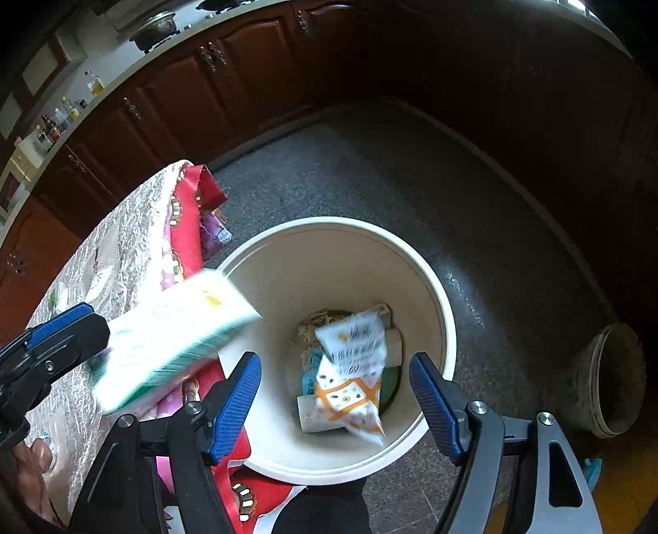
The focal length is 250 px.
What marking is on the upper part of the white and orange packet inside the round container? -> A barcode-like label with dark lines
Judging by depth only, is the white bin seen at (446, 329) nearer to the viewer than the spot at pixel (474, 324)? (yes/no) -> yes
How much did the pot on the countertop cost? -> The photo doesn't show what the pot cost.
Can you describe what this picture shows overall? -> A wide-angle view of a kitchen shows dark wooden cabinets, a grey floor and a table with a shiny patterned covering. A large round container with a few packages inside stands on the floor in the middle. Black gripper jaws with blue pads reach in from the bottom, near a white and green package.
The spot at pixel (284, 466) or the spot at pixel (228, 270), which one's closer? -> the spot at pixel (284, 466)
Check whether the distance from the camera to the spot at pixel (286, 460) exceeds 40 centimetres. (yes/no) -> no
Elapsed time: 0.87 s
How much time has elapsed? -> 0.87 s
